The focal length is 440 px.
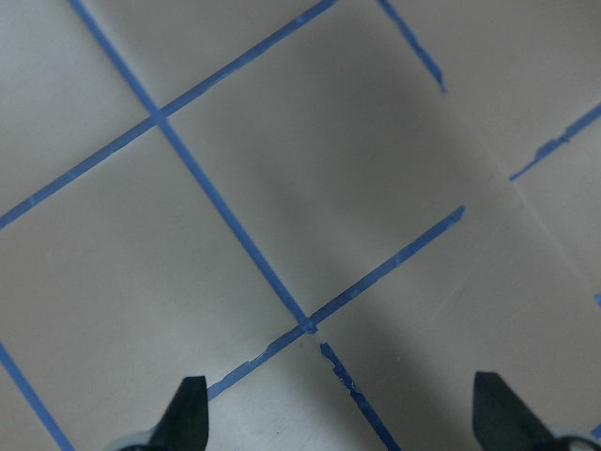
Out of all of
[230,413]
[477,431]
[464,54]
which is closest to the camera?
[477,431]

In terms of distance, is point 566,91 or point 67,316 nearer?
point 67,316

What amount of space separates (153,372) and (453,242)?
11.83 inches

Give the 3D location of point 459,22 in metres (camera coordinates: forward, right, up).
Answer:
(0.423, 0.152, 0.200)

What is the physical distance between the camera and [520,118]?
419 millimetres

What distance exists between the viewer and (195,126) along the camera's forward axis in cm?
40.9

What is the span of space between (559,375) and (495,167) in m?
0.203

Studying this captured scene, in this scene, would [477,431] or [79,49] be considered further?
[79,49]

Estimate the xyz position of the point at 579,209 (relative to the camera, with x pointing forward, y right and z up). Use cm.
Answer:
(41.5, 26.4, 1.6)

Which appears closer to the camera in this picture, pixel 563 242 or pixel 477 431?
pixel 477 431

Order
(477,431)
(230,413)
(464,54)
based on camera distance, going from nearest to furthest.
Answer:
(477,431)
(230,413)
(464,54)

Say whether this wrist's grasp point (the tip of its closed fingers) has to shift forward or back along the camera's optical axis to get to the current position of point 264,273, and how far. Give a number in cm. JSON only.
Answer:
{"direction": "forward", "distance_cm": 24.2}

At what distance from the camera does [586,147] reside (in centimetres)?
41.9

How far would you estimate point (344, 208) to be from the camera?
408 millimetres

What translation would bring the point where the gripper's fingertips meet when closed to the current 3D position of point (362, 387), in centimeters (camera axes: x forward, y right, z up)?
(23.9, 4.2, -8.9)

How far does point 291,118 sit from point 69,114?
0.207 meters

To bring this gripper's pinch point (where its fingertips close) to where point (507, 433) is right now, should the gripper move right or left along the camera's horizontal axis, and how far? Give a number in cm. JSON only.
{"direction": "right", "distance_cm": 4.4}

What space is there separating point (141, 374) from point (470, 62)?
0.426 metres

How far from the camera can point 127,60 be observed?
41.1 centimetres

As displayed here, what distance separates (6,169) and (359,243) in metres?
0.334

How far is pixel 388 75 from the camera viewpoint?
0.417 m

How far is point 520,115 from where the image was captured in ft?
1.374

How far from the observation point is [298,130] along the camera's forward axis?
0.411 meters

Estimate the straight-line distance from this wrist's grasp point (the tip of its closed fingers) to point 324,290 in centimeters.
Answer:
24.3

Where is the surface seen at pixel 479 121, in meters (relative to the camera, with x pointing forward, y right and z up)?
(0.417, 0.169, 0.101)

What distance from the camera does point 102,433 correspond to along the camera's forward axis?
1.281 feet

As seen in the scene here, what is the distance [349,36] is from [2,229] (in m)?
0.371
